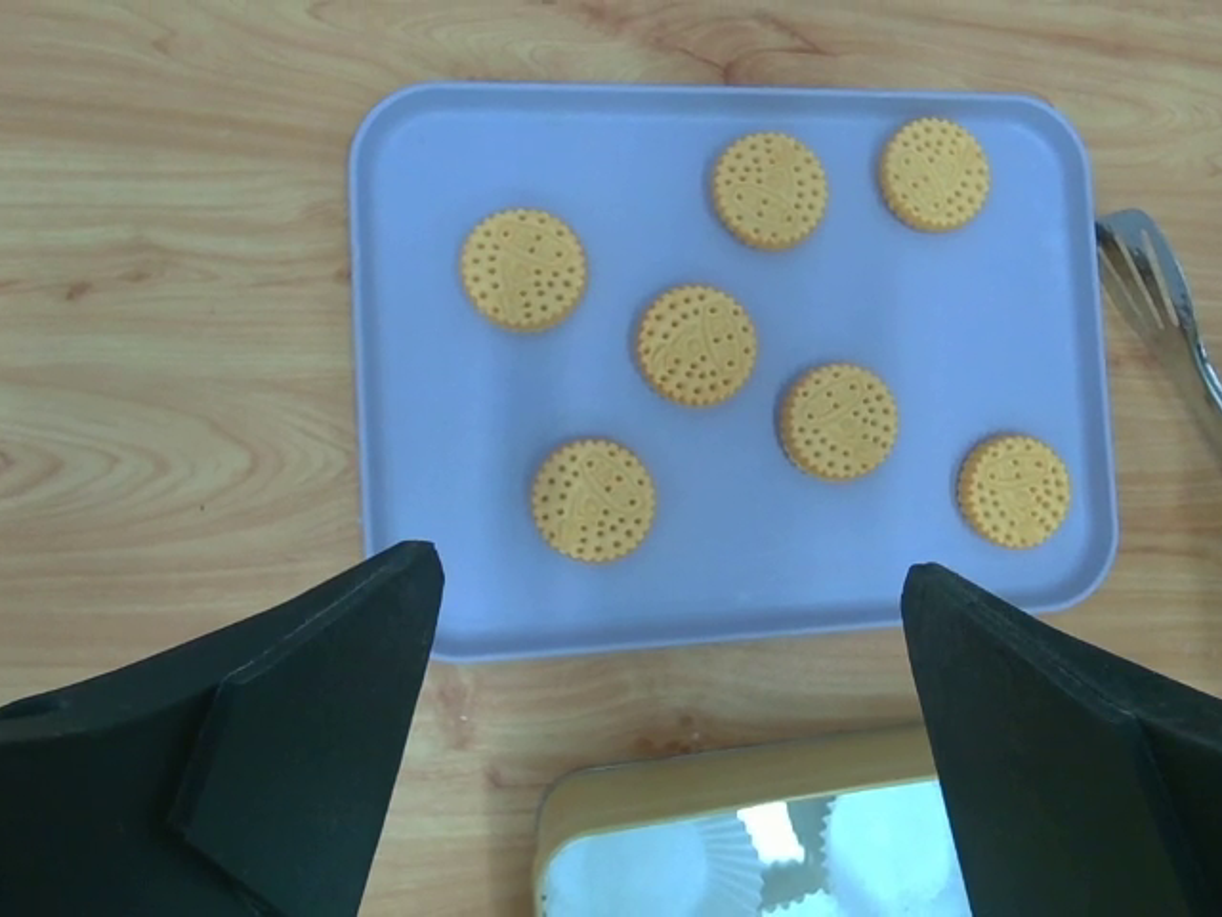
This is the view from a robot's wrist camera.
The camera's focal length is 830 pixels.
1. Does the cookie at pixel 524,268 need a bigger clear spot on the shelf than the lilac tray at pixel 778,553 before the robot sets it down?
No.
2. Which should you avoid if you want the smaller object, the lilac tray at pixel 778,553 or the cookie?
The lilac tray.
